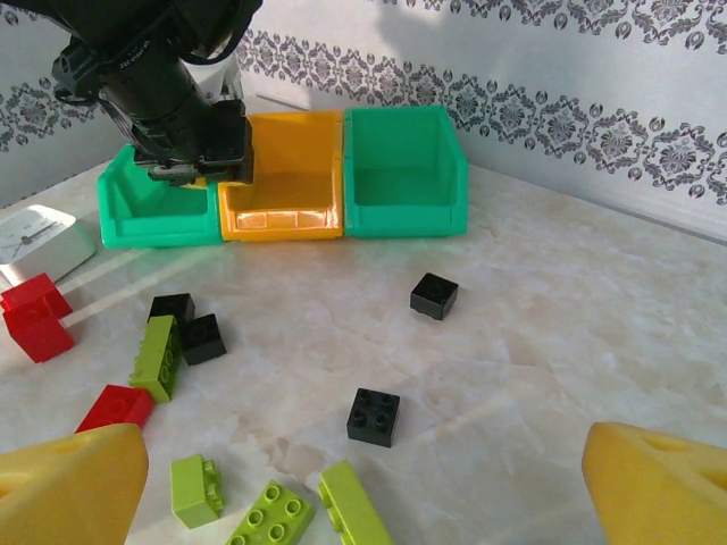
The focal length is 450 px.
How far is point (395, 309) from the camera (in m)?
0.41
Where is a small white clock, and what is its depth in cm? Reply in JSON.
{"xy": [43, 239], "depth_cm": 43.6}
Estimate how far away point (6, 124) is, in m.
0.57
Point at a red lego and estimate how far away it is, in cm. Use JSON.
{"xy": [119, 403], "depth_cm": 32.0}
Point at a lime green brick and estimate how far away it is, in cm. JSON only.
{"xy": [354, 517], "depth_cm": 25.3}
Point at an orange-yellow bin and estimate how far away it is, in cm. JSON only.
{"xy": [293, 198], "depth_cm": 51.2}
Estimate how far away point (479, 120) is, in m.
0.56
